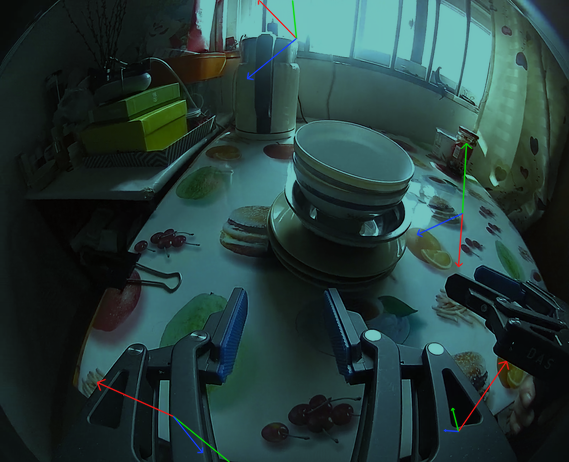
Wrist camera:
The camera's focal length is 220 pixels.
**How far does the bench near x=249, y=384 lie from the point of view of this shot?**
Roughly 13.7 centimetres.

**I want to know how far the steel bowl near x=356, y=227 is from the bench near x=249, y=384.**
About 15.4 centimetres apart.

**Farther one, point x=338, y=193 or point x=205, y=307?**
I think point x=205, y=307.

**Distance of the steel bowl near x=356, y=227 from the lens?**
Its depth is about 17.9 centimetres.

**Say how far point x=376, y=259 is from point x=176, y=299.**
Best guess: 19.0 centimetres.

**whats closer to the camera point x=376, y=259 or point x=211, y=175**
Point x=376, y=259 is closest.

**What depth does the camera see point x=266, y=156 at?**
The depth is 37.8 centimetres.

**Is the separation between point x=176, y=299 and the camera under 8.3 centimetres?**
no

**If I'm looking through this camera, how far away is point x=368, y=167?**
19.2 centimetres, roughly.

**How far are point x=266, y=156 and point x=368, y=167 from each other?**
Straight line: 23.2 centimetres.

